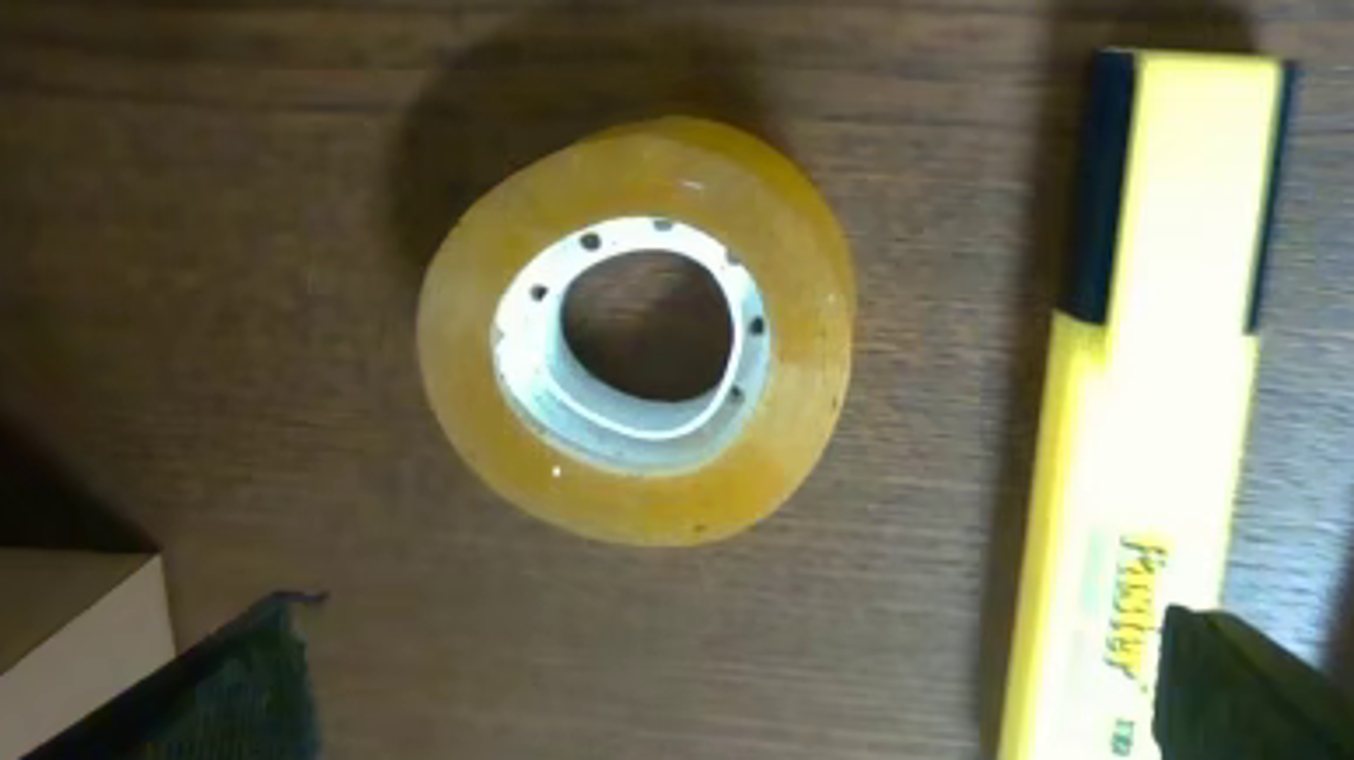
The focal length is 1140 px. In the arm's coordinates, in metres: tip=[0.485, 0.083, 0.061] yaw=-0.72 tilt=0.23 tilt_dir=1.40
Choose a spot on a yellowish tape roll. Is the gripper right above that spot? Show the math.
Yellowish tape roll: at (652, 474)
Spot straight below the gripper: (795, 431)
Offset right in the picture ≈ -0.019 m
Offset up in the picture ≈ -0.007 m
Picture right, in the arm's axes = (cos(yaw), sin(yaw)) = (cos(-0.72), sin(-0.72)) = (0.752, -0.659)
Picture up, in the arm's axes = (-sin(yaw), cos(yaw)) = (0.659, 0.752)
Move = offset right × picture right + offset up × picture up = -0.019 × (0.752, -0.659) + (-0.007) × (0.659, 0.752) = (-0.019, 0.007) m
Goal = tip + move = (0.485, 0.083) + (-0.019, 0.007) = (0.466, 0.090) m
Distance to move = √((-0.019)² + 0.007²) = 0.02025 m
Lined up (within 0.02 m)? 0.02025 ≥ 0.02, so no
